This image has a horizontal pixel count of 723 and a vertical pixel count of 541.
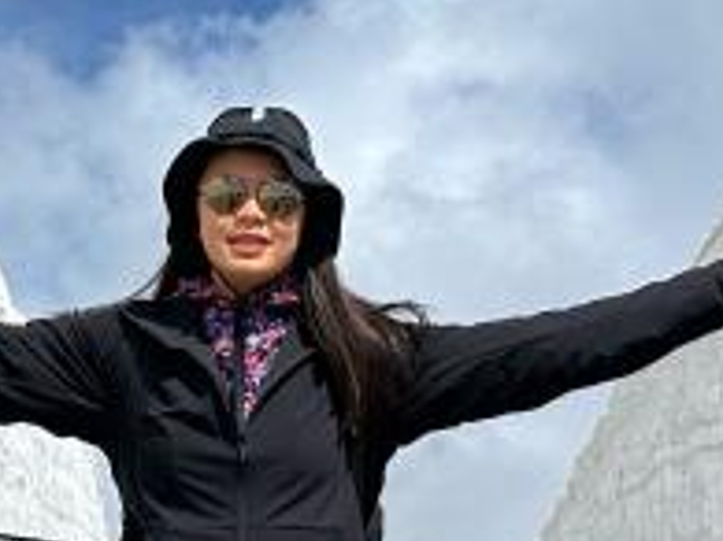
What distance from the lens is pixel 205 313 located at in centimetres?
268

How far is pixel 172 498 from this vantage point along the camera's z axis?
2.48 metres

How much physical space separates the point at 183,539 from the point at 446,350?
0.52 m

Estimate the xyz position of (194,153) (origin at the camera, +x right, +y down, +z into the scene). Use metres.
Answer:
(-0.25, -0.17, 2.66)

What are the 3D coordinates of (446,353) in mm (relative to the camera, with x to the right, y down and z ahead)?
(124, 124, 2703)

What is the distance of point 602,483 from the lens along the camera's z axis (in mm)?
29072

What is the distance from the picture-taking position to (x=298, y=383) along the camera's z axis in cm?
256

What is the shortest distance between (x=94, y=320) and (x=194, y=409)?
27cm

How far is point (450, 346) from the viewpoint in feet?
8.89

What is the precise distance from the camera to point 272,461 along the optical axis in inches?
97.4

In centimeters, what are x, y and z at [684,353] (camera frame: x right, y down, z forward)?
(380, 99, 2180)

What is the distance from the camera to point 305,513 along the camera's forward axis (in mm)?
2464

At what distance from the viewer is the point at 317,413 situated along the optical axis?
2.55m

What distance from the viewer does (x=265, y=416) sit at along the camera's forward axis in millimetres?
2509
